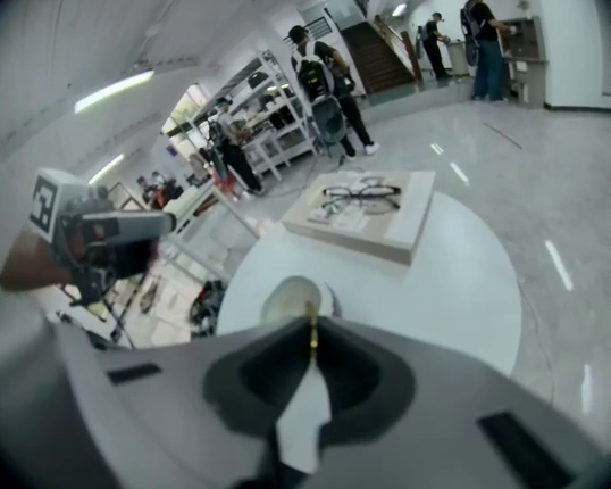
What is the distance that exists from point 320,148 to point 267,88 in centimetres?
145.9

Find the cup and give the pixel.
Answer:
(290,298)

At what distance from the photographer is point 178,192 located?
2.55 metres

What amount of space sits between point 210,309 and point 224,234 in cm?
160.8

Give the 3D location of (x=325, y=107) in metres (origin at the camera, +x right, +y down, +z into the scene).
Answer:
(0.189, -1.395, 1.427)

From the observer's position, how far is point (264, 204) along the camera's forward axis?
2.53 metres

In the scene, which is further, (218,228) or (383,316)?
(218,228)

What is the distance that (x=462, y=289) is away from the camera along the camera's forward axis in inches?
6.19

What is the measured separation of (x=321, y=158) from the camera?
2.48 meters

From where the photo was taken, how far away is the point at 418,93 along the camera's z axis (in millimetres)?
1897

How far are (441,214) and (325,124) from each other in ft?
6.09

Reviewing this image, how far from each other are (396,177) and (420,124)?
8.690 ft

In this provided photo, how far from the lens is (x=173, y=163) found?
4858 millimetres

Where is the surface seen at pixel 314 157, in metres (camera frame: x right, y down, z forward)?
(0.137, -1.488, 2.697)

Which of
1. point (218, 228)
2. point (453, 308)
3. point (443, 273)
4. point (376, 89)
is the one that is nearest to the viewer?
point (453, 308)

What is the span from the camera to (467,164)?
40.45 inches

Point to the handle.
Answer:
[311, 325]

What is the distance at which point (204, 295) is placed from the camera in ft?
4.94
